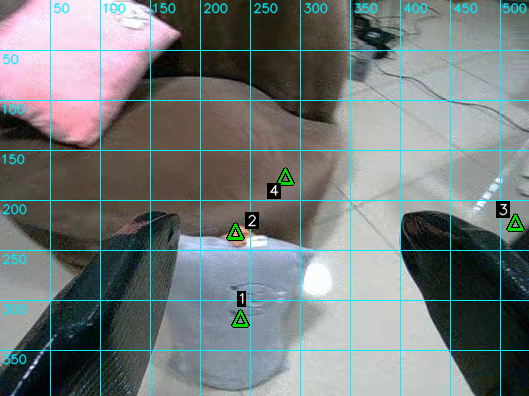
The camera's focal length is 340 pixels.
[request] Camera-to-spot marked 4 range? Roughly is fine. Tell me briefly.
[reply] Looks like 65cm.
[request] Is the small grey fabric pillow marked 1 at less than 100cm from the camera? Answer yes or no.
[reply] Yes.
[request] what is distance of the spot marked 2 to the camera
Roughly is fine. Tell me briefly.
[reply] The camera is 57cm from the spot marked 2.
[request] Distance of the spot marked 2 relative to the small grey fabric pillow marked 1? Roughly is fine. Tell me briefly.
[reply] About 14cm apart.
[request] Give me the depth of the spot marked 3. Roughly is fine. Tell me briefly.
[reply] 102cm, roughly.
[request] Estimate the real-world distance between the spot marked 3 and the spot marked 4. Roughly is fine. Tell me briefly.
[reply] roughly 83cm
